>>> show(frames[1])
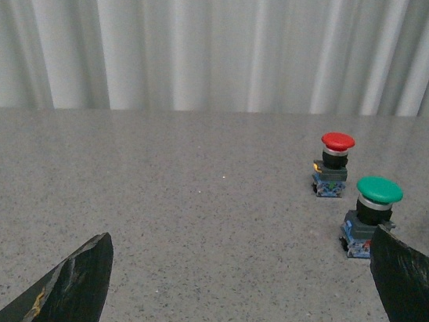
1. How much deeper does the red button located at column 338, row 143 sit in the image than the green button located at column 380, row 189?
0.079 m
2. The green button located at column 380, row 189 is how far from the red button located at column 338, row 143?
0.092 m
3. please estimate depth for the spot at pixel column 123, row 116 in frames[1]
0.656 m
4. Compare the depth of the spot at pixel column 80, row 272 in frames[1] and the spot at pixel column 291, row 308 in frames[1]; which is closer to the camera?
The spot at pixel column 80, row 272 in frames[1]
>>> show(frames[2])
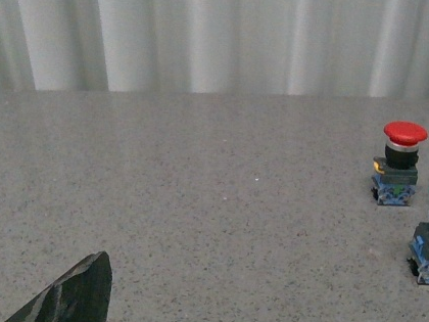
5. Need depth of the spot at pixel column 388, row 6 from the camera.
0.618 m
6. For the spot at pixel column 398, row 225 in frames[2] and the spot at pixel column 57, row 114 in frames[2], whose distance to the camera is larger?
The spot at pixel column 57, row 114 in frames[2]
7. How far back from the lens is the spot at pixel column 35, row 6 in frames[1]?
0.594 m
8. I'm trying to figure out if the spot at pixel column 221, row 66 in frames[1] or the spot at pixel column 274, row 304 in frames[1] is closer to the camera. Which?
The spot at pixel column 274, row 304 in frames[1]
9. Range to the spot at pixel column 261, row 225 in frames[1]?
0.345 m
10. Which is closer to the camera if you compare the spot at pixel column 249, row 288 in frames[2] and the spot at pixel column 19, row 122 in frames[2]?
The spot at pixel column 249, row 288 in frames[2]
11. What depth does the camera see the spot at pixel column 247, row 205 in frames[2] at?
0.393 m
